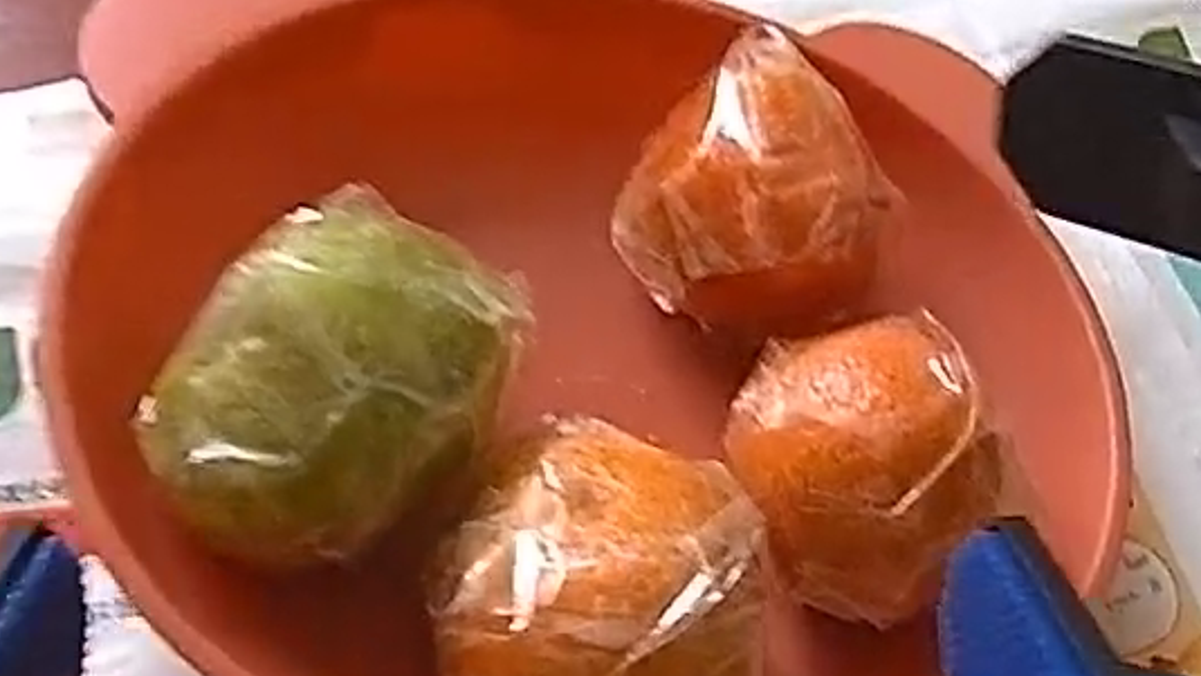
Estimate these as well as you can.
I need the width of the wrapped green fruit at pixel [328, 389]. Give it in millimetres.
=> Around 39 millimetres, I'd say.
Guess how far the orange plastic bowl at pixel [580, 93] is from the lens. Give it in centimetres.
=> It's roughly 23.2 centimetres from the lens.
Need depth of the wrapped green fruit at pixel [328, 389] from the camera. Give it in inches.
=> The wrapped green fruit at pixel [328, 389] sits about 6.2 inches away.
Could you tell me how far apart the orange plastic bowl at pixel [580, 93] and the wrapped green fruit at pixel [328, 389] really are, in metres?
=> About 0.091 metres, straight-line.
